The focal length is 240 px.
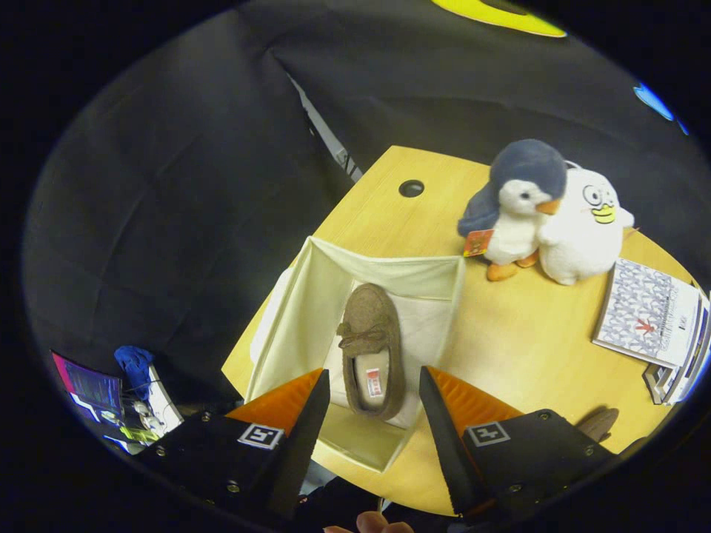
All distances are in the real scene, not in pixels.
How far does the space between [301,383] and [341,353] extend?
0.962ft

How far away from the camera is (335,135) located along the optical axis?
841mm

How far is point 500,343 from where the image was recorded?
0.31 m

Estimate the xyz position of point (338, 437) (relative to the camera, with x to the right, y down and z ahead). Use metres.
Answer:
(-0.026, 0.238, 0.227)

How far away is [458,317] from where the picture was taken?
14.11 inches

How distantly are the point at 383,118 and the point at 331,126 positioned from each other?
28.7cm

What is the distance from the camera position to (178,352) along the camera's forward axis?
77.9cm

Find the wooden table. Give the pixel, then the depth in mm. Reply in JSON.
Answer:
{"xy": [532, 340], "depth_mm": 288}

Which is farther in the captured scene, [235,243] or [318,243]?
[235,243]

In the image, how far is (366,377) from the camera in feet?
1.13

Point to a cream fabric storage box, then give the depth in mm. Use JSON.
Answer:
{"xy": [310, 296], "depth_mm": 326}

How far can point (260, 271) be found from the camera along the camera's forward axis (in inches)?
37.49

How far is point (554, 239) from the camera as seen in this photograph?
23.7cm

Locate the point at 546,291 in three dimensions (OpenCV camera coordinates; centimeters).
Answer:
(31.7, 4.4, 31.2)

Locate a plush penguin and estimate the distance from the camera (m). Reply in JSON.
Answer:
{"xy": [516, 208], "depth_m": 0.233}

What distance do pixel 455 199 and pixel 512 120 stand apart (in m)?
0.28

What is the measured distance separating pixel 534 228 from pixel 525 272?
12.7cm

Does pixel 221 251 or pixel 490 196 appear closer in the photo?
pixel 490 196

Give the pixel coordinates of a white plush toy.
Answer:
(583, 226)

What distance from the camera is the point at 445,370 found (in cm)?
32.5
